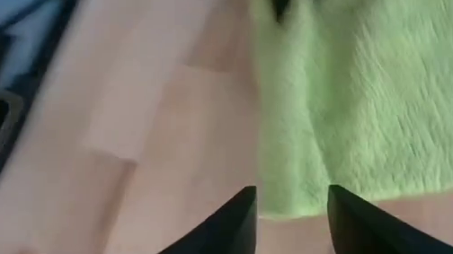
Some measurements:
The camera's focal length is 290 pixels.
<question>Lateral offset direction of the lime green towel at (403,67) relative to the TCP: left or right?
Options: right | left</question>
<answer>right</answer>
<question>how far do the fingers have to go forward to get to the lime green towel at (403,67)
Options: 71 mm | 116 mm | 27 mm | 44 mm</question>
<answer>71 mm</answer>
